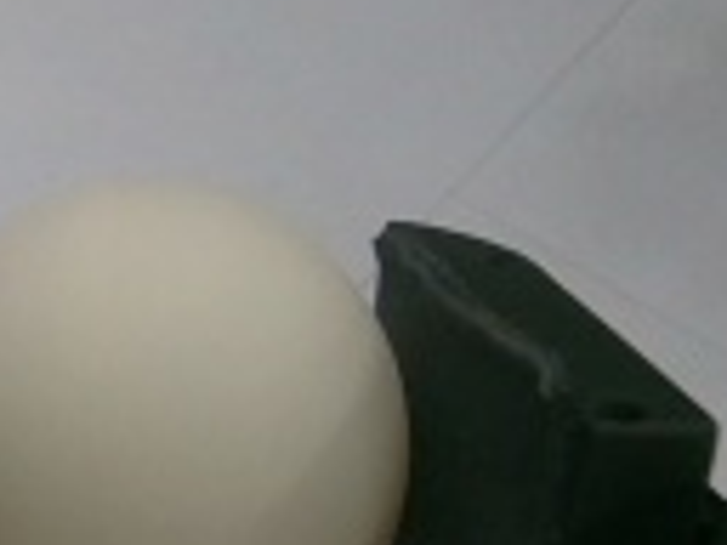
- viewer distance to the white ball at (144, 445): 92 millimeters
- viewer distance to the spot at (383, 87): 336 millimeters
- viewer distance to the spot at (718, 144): 356 millimeters
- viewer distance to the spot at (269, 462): 96 millimeters
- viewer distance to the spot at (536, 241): 311 millimeters
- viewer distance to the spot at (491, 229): 309 millimeters
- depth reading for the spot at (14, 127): 291 millimeters
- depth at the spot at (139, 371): 93 millimeters
